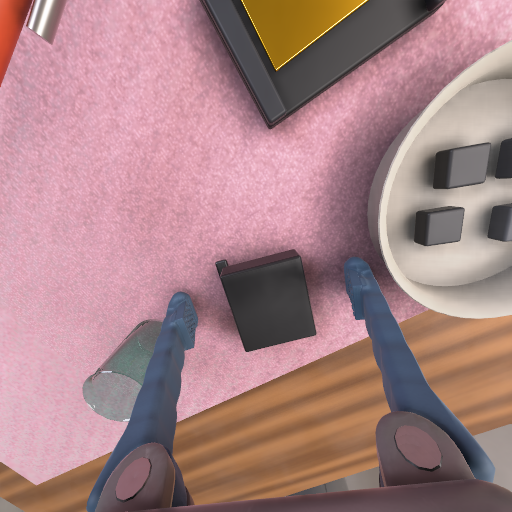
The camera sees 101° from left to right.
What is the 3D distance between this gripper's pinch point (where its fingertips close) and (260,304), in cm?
2.0

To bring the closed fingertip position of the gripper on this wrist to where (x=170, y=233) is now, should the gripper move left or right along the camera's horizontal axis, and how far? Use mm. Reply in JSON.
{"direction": "left", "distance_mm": 76}

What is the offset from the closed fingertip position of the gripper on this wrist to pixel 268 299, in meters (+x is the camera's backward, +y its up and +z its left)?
(0.019, -0.003, 0.000)

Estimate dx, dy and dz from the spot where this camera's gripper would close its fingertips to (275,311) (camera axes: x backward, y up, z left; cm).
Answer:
(1.6, -1.3, -0.6)

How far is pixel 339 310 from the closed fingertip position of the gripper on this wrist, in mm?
67

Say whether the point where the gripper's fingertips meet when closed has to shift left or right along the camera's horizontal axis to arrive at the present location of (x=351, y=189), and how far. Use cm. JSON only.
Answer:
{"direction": "right", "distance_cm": 6.0}

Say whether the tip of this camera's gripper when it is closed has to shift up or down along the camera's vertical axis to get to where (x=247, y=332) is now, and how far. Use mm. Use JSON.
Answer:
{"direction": "down", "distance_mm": 30}

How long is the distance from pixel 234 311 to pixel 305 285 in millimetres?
56

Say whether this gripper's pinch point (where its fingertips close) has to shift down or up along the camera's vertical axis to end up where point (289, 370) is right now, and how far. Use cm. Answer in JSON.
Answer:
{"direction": "down", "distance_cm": 8.3}

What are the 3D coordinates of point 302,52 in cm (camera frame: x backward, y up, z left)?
(-11.8, 11.5, -2.6)

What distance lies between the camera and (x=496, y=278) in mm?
160

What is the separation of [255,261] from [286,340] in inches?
2.70

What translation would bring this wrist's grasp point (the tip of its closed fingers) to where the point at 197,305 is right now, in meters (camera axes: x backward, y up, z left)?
(-0.010, -0.014, 0.061)

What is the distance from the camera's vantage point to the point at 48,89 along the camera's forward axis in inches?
5.34

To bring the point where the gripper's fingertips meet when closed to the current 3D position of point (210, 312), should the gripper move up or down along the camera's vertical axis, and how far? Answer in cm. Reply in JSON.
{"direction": "down", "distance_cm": 2.1}

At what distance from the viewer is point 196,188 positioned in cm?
15.3

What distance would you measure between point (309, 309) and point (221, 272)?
0.07 m

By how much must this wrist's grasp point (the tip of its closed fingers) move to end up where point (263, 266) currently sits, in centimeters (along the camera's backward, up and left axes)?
(2.7, 2.2, 0.4)

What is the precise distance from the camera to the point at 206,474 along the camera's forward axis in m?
0.28

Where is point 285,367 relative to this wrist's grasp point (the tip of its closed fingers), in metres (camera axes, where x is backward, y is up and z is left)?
(-0.029, -0.079, -0.020)
